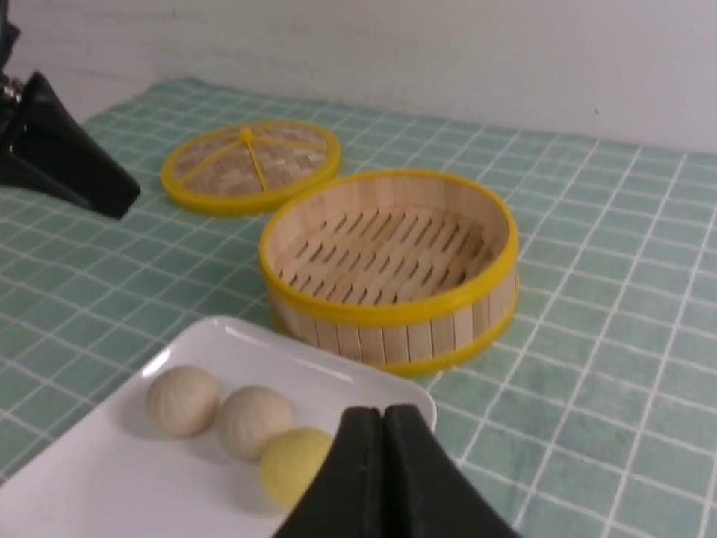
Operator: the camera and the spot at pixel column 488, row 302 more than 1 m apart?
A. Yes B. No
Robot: B
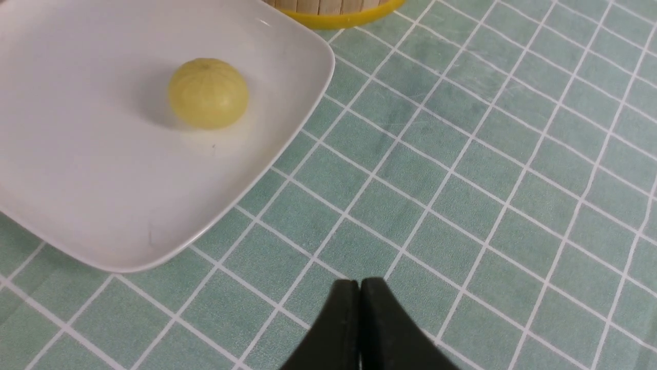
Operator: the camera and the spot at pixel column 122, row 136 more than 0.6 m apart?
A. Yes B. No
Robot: B
